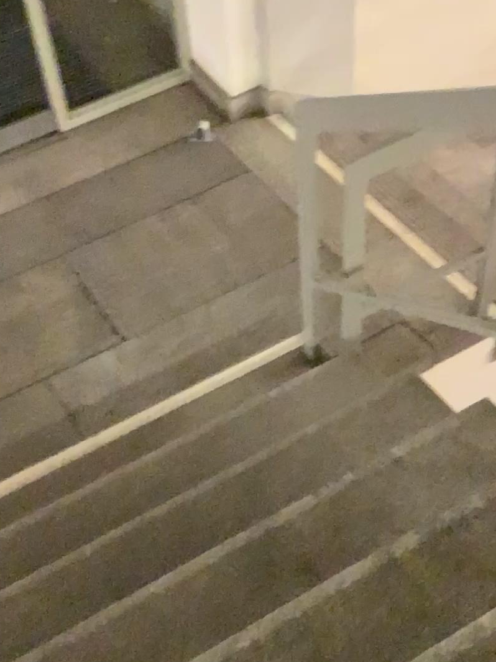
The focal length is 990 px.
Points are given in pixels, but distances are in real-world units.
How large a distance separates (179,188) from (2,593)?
2.16 meters

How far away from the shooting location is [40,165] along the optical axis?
4.34m

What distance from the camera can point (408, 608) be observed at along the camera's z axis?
6.26 ft

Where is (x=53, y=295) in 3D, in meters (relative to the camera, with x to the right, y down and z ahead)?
(-0.74, -0.13, 3.79)

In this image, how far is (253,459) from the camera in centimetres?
271

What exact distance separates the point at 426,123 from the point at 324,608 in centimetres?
100

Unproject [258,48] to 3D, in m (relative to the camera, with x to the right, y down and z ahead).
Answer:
(0.04, -1.18, 4.24)

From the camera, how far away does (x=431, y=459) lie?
242 centimetres

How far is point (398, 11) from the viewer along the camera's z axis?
14.9 feet

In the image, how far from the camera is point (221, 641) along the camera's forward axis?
2.03m

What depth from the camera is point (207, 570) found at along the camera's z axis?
228cm

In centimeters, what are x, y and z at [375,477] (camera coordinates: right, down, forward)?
(31, 36, 243)

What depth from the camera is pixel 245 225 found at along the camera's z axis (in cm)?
399

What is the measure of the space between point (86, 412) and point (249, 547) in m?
1.15

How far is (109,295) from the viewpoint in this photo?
3767 mm

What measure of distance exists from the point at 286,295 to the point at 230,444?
39.3 inches
